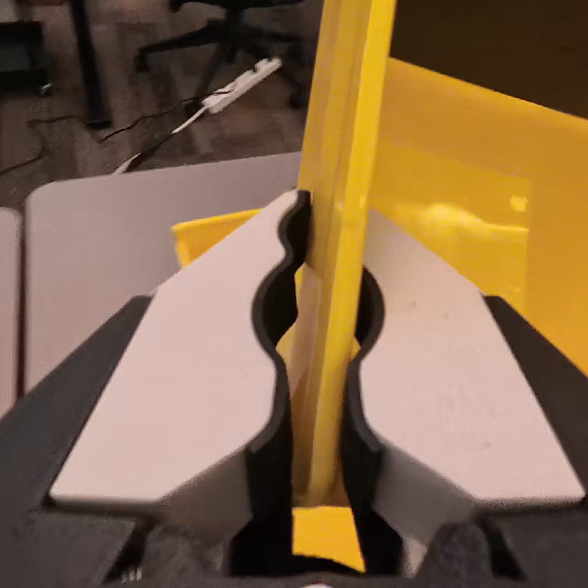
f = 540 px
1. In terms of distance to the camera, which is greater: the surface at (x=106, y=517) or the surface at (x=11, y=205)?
the surface at (x=11, y=205)
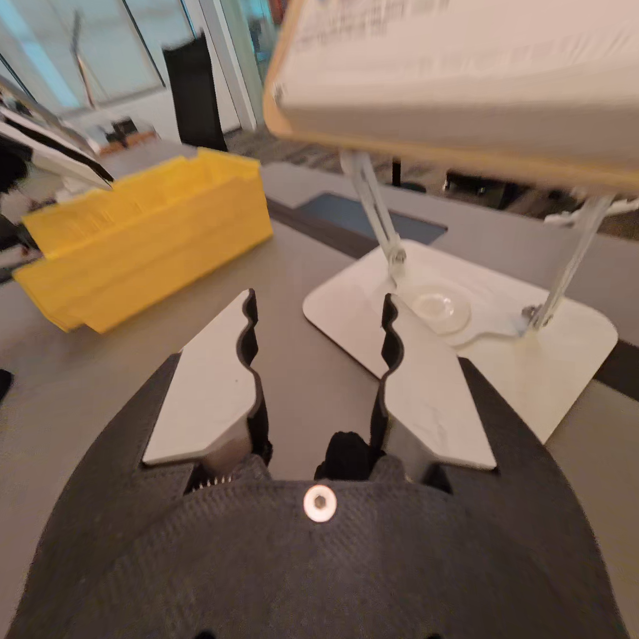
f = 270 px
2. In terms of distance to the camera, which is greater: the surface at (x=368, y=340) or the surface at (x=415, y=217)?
the surface at (x=415, y=217)
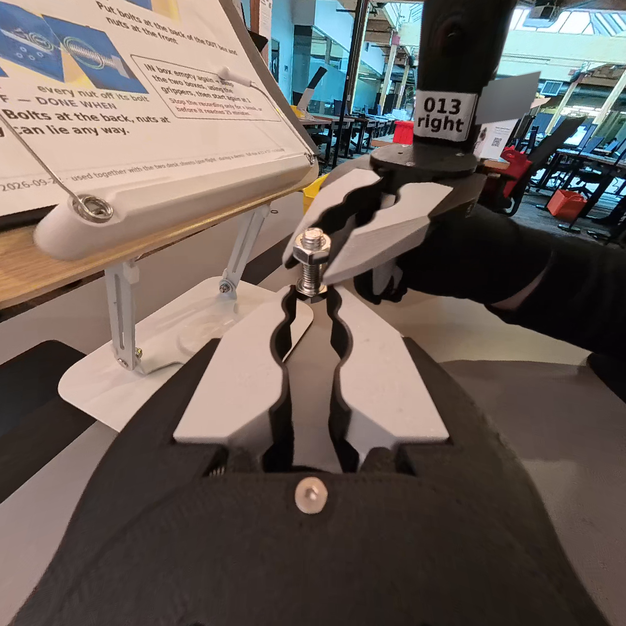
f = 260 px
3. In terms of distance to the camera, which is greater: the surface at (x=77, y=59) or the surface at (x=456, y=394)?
the surface at (x=77, y=59)
